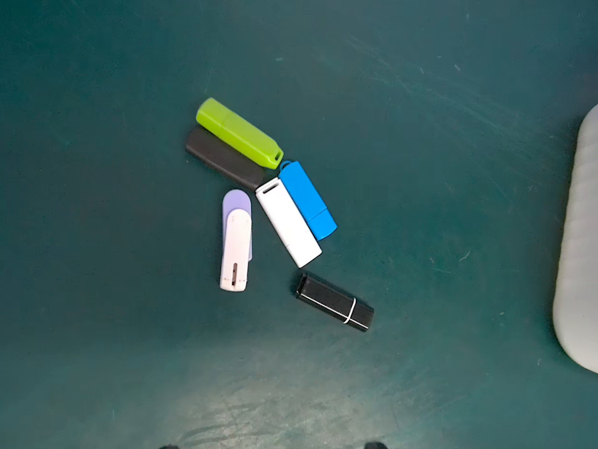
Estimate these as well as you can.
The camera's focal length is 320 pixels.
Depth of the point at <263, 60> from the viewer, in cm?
Roughly 23.5 cm.
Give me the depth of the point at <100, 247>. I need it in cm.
Roughly 18.3 cm from the viewpoint.
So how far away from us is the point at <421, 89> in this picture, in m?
About 0.272 m.
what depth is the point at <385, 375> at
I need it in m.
0.223 m.
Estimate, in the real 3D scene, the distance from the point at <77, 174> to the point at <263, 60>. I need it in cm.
Roughly 14.2 cm in a straight line.
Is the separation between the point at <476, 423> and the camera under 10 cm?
no
